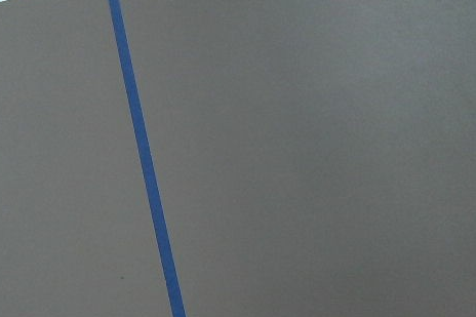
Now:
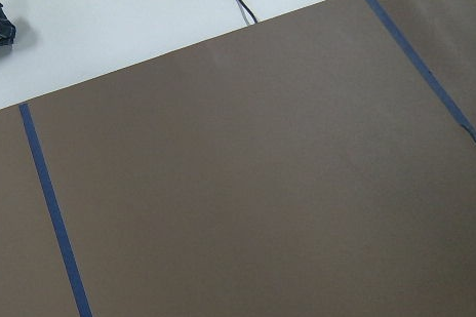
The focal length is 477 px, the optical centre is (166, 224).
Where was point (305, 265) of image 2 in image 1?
[396, 196]
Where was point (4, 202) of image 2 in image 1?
[82, 85]
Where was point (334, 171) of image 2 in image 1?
[446, 100]
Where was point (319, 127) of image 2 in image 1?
[437, 48]
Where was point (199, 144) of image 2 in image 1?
[299, 49]
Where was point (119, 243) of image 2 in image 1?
[200, 146]
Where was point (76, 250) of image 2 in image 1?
[153, 147]
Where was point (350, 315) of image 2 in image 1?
[436, 255]
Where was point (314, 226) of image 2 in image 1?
[413, 156]
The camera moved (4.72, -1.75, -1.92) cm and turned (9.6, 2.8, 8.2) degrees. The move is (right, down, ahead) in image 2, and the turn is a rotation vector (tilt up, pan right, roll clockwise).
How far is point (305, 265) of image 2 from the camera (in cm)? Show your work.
In image 1: (396, 196)
Lens distortion: small
Corrected for the turn = (396, 196) rotated by (-9.6, -2.8, -8.2) degrees = (367, 245)
Parallax in x = 367 - 305 = 62 px
Pixels from centre = 367 - 166 = 201 px
Depth = (focal length * move right - pixels from centre * move ahead) / parallax = (477 * 4.72 - 201 * (-1.92)) / 62 = (2251.44 - (-385.92)) / 62 = 2637.36 / 62 = 42.5 cm
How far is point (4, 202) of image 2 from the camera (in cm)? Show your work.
In image 1: (82, 85)
Lens distortion: small
Corrected for the turn = (82, 85) rotated by (-9.6, -2.8, -8.2) degrees = (48, 182)
Parallax in x = 48 - 4 = 44 px
Pixels from centre = 48 - 166 = -118 px
Depth = (focal length * move right - pixels from centre * move ahead) / parallax = (477 * 4.72 - (-118) * (-1.92)) / 44 = (2251.44 - 226.56) / 44 = 2024.88 / 44 = 46.0 cm
